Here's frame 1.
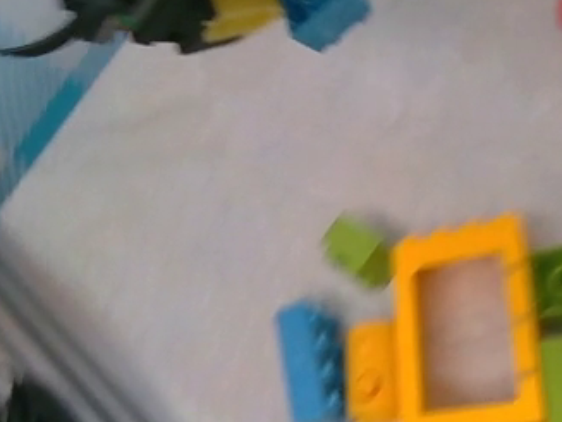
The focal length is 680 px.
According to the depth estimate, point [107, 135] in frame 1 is 553 mm from the camera.
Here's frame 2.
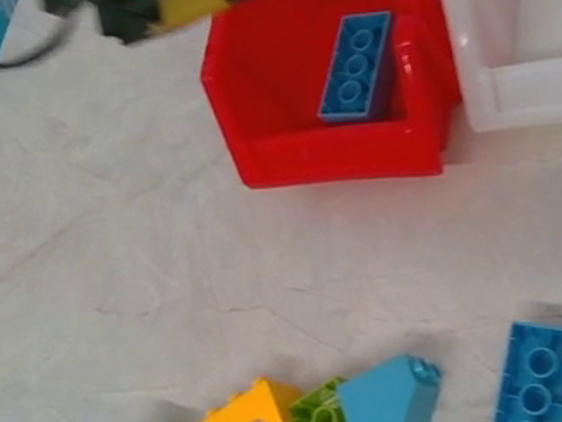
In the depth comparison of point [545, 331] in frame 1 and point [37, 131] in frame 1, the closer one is point [545, 331] in frame 1.
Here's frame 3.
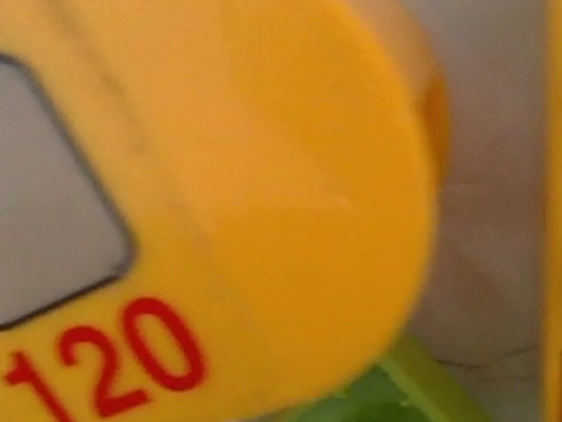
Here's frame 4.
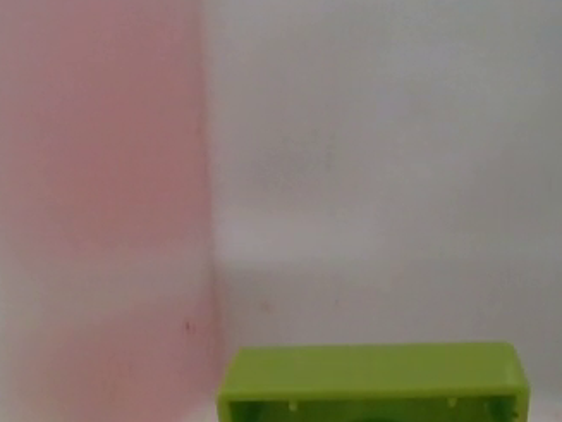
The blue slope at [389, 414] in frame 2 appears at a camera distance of 291 mm.
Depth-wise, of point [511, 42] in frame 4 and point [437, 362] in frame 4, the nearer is point [437, 362] in frame 4.
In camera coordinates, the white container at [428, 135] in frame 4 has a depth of 147 mm.
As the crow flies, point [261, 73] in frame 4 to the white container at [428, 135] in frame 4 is 40 mm.
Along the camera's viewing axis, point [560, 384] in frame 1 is 258 mm out.
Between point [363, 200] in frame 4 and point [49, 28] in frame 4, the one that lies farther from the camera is point [363, 200] in frame 4.
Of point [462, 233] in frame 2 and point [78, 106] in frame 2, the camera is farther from point [78, 106] in frame 2.
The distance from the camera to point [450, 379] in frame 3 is 83 mm.
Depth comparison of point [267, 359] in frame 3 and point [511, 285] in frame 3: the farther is point [511, 285] in frame 3.
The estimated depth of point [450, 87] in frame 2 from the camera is 337 mm.
